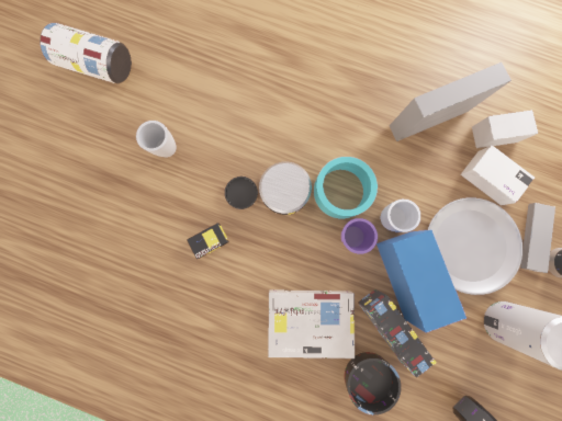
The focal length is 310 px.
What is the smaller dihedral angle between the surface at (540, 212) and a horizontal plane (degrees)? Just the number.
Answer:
1
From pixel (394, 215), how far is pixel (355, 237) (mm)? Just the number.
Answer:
78
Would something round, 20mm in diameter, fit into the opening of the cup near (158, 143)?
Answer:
Yes
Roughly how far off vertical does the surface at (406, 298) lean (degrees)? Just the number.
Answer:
0
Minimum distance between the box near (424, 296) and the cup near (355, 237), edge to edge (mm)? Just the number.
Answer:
13
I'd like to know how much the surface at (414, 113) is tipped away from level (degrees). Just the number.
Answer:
89
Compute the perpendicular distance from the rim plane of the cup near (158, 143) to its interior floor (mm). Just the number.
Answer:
56
